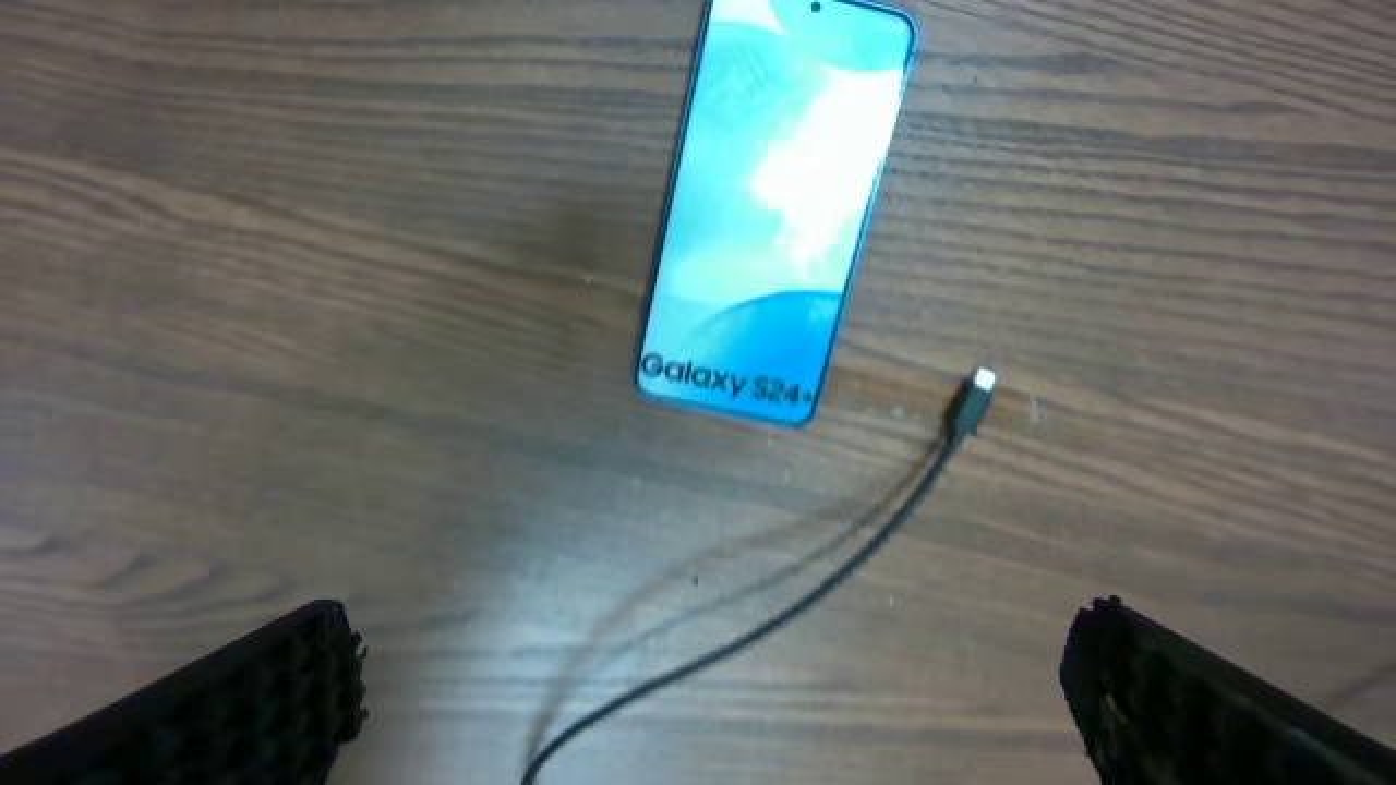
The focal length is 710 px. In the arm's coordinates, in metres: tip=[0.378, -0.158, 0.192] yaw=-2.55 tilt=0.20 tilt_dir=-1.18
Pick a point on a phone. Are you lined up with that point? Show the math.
Phone: at (801, 64)
Where the gripper would land: (677, 351)
Error right in the picture ~ 0.043 m
Error up in the picture ~ 0.105 m
Picture right, in the arm's axes = (cos(yaw), sin(yaw)) = (cos(-2.55), sin(-2.55)) = (-0.830, -0.558)
Picture up, in the arm's axes = (-sin(yaw), cos(yaw)) = (0.558, -0.830)
Move = error right * picture right + error up * picture up = 0.043 * (-0.830, -0.558) + 0.105 * (0.558, -0.830) = (0.023, -0.111) m
Goal = tip + move = (0.378, -0.158) + (0.023, -0.111) = (0.401, -0.269) m
Length of the move = sqrt(0.023**2 + (-0.111)**2) = 0.113 m
Lined up (within 0.02 m)? 0.113 >= 0.02, so no
